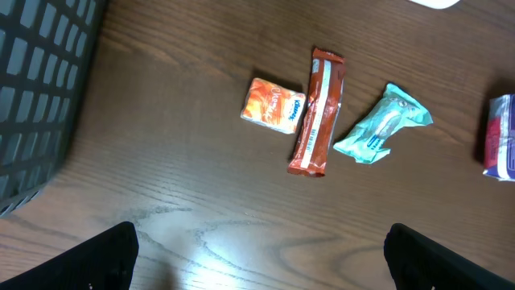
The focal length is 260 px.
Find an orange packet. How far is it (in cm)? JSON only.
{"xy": [274, 105], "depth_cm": 33.4}
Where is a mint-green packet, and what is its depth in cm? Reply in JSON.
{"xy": [399, 112], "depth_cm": 35.0}
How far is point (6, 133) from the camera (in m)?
0.206
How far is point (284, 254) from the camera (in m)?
0.379
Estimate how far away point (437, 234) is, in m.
0.413
